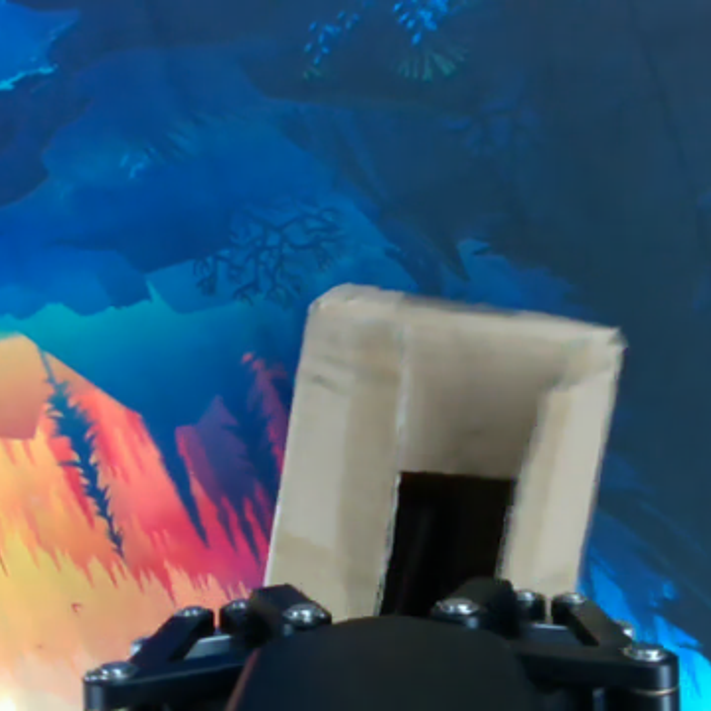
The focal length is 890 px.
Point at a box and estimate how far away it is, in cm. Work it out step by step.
Pixel: (451, 392)
Endpoints: (288, 442), (594, 491)
Apparent size = sqrt((594 - 288)^2 + (491 - 442)^2) = 310 px
Real size ≈ 10.9 cm
Distance = focal length * real size / apparent size = 890 * 10.9 / 310 = 31.3 cm
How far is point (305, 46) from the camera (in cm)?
43.5
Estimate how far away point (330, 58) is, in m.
0.435
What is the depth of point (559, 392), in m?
0.303
